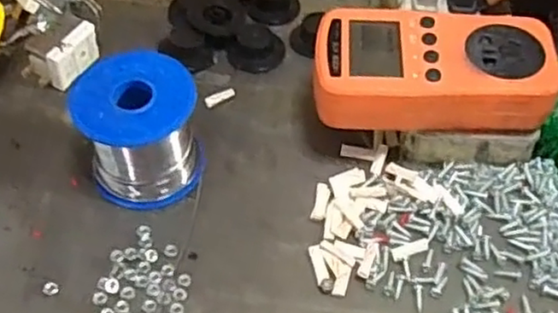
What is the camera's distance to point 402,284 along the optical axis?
33.9 centimetres

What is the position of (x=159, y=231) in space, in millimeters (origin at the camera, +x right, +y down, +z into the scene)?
(-65, 41, 359)

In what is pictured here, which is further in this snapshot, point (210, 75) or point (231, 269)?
point (210, 75)

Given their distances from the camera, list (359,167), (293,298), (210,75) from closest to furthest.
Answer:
(293,298) < (359,167) < (210,75)

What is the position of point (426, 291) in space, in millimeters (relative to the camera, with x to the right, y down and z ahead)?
(76, 70, 337)

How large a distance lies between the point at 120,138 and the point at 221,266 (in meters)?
0.08

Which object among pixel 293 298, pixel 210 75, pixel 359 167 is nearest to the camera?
pixel 293 298

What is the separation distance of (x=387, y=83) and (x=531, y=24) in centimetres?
9.1

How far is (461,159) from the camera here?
0.38m

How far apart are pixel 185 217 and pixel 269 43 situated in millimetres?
136

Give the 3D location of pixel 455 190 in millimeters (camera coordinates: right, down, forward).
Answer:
(100, 19, 374)

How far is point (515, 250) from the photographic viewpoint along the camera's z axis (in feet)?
1.15

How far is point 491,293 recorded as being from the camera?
33.3 centimetres

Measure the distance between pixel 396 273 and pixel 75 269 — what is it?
0.17m

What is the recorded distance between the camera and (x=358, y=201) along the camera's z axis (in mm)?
366

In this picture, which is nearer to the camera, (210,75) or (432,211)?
(432,211)

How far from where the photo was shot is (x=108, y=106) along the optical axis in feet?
1.11

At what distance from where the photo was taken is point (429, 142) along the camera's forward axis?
1.223ft

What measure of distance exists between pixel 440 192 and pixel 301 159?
0.270 ft

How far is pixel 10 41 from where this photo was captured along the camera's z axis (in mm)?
438

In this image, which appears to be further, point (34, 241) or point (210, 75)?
point (210, 75)

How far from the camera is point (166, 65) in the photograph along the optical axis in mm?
356

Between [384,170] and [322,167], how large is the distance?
36 millimetres
